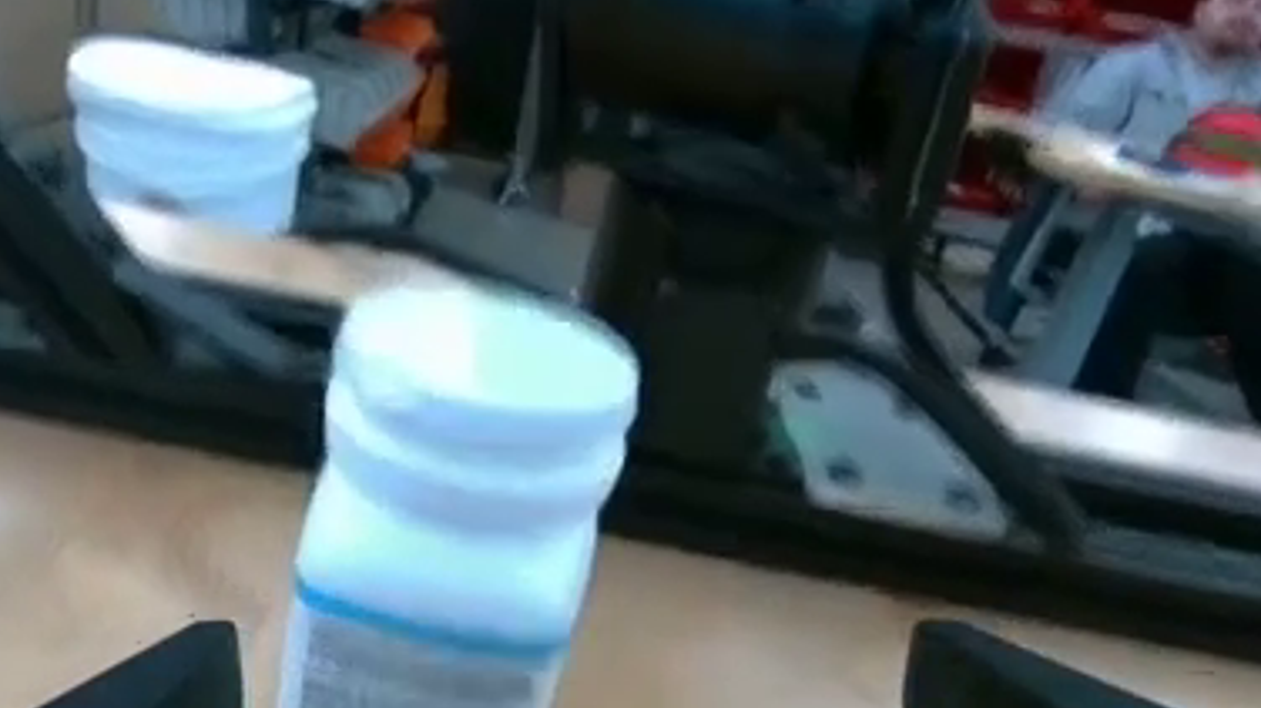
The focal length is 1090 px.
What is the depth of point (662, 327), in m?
0.25
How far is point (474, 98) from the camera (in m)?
3.05
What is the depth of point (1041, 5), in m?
3.58
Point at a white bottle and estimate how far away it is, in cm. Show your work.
Pixel: (481, 384)
Opposite edges: (295, 576), (569, 640)
Size in pixels = sqrt((569 - 295)**2 + (640 - 576)**2) = 281 px
Real size ~ 3.4 cm
Depth = focal length * real size / size in pixels = 1090 * 3.4 / 281 = 13.2 cm
